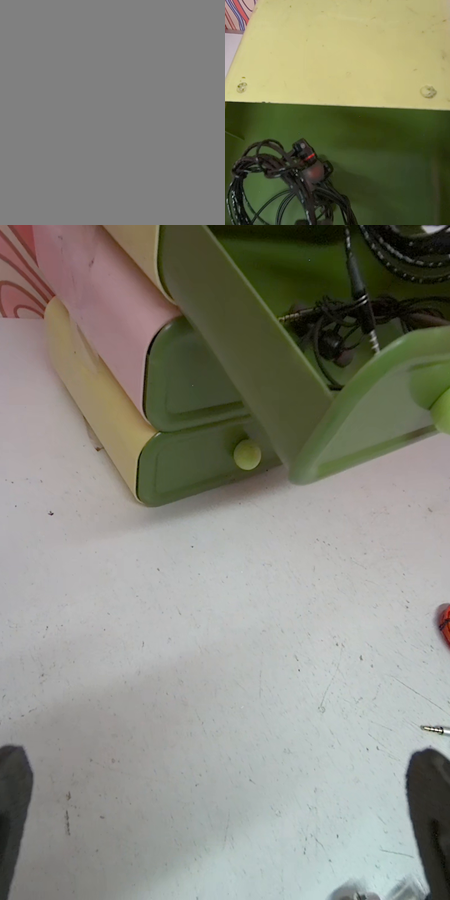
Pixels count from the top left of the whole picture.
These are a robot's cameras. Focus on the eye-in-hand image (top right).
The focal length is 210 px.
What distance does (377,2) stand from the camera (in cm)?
18.8

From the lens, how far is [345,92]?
0.148m

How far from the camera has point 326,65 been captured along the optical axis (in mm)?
162

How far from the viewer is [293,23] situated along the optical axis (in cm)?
19.0

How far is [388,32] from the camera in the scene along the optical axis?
0.557 feet

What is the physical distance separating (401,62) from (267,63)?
10.8 centimetres

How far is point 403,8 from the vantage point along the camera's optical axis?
18.1cm

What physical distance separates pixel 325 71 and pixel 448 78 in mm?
85

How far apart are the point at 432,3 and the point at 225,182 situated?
234mm

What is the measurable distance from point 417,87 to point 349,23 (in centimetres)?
8.0

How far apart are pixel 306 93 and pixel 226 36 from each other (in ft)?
1.804

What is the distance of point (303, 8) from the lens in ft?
0.650

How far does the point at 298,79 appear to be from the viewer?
0.158m

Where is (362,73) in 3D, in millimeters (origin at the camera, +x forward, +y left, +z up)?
(155, -18, 27)

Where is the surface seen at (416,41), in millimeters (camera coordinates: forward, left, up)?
(162, -58, 50)

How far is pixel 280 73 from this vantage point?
0.163 metres

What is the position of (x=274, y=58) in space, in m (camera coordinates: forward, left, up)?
(0.172, 0.056, 0.044)

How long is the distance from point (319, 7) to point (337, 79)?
83mm
